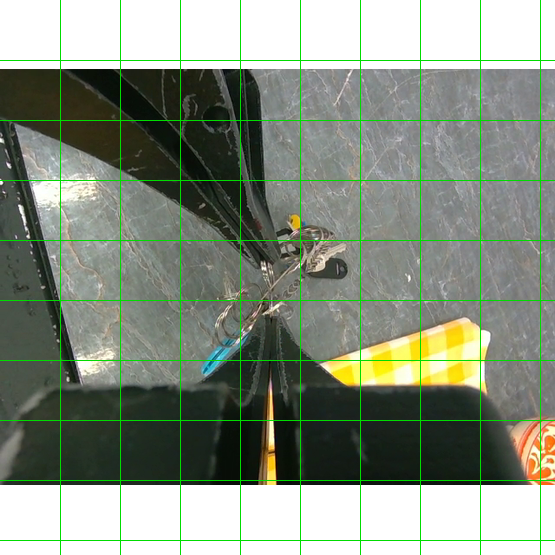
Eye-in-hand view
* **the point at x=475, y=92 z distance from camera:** 433 millimeters.
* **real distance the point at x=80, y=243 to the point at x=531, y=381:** 589 millimeters.
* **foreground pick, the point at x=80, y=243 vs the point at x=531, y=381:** The point at x=80, y=243.
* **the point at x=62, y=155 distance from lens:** 268 millimeters.
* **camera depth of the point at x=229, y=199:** 121 millimeters.
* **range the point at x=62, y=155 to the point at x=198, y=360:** 205 millimeters.
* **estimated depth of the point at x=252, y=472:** 65 millimeters.
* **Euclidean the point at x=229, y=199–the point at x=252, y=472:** 87 millimeters.
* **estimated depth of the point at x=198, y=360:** 309 millimeters.
